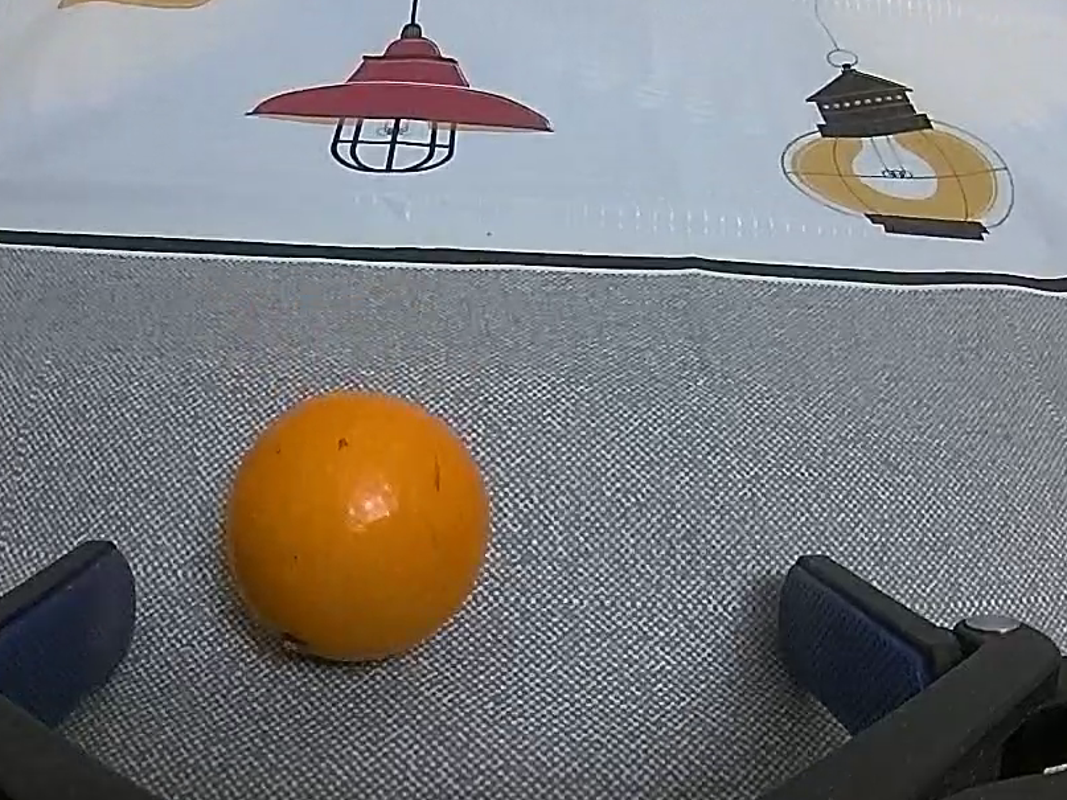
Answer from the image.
(1) Relative to the grey cloth at (734, 422), how far left/right, up/down and forward/back is the orange at (355, 526), using the camera's directions?
A) 6cm left, 1cm down, 5cm back
B) 6cm right, 1cm down, 5cm back
Solution: A) 6cm left, 1cm down, 5cm back
(2) Quick check: is the orange at (355, 526) less than 2cm wide?
A) Yes
B) No
Solution: B) No
